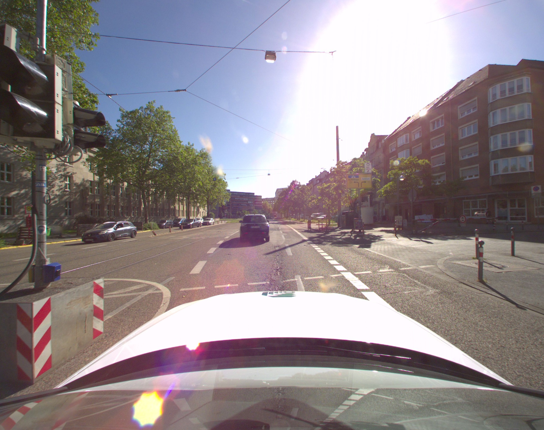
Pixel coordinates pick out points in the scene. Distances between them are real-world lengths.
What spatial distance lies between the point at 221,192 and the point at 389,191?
4900cm

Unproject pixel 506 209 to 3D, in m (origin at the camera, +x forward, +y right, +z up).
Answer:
(22.78, 25.85, 0.51)

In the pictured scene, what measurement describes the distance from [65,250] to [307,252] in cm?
1275

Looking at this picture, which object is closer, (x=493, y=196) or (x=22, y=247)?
(x=22, y=247)

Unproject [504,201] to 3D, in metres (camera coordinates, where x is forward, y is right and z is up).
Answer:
(27.64, 30.99, 1.59)

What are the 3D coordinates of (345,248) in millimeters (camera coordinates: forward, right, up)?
(9337, 3194, -1567)

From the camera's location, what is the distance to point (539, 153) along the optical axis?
21665mm

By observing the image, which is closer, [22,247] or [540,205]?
[22,247]

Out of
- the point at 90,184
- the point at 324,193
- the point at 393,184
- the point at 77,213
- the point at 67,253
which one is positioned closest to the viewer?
the point at 67,253

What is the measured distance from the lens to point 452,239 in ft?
38.0

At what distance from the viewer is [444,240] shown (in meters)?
11.2

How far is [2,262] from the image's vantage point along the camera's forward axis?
8043mm

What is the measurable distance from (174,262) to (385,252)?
793 cm

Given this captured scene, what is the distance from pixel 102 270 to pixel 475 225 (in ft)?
96.3

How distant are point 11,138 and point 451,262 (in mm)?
9202

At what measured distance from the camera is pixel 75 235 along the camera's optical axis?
21708 millimetres

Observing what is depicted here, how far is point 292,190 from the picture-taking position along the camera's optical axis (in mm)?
54835

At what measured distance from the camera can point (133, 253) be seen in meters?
9.37

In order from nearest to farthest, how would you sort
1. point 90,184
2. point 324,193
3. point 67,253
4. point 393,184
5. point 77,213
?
point 67,253
point 393,184
point 324,193
point 77,213
point 90,184

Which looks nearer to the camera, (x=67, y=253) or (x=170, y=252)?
(x=170, y=252)

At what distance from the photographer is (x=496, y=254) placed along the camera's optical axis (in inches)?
274

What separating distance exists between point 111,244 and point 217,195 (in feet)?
128

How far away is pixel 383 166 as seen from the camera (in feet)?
143
